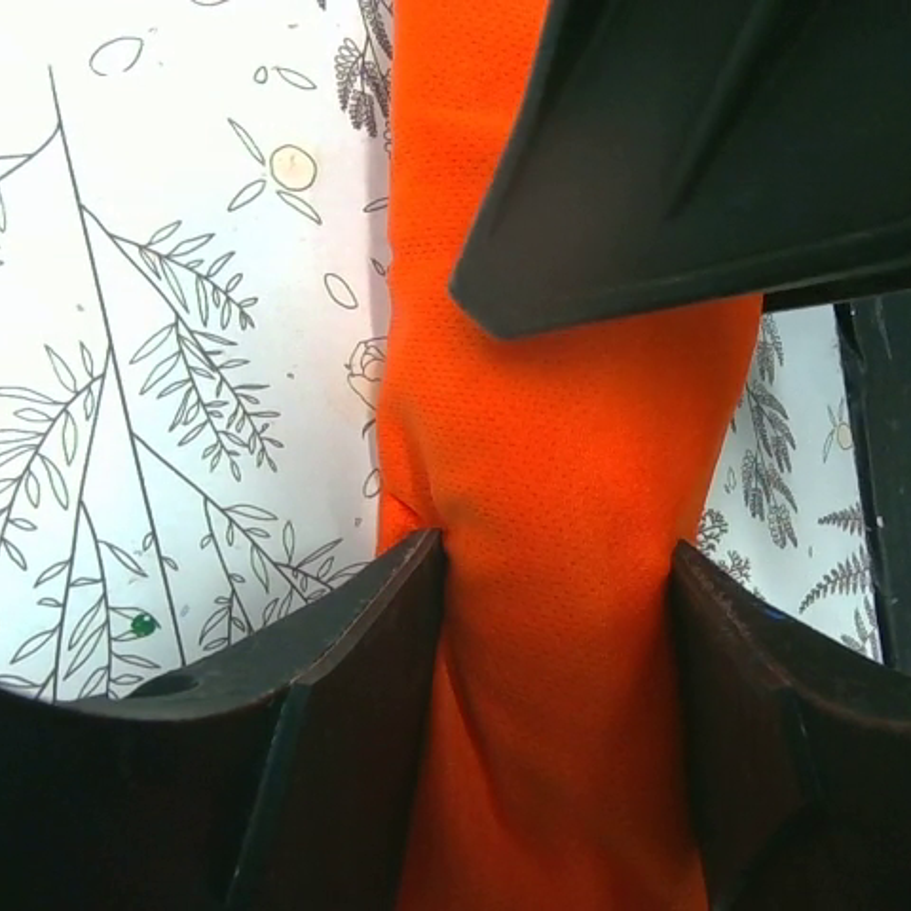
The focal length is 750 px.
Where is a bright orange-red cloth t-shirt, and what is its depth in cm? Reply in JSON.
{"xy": [558, 454], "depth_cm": 11.8}
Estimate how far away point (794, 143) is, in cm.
7.0
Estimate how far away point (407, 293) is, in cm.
12.5
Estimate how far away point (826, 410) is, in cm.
23.4
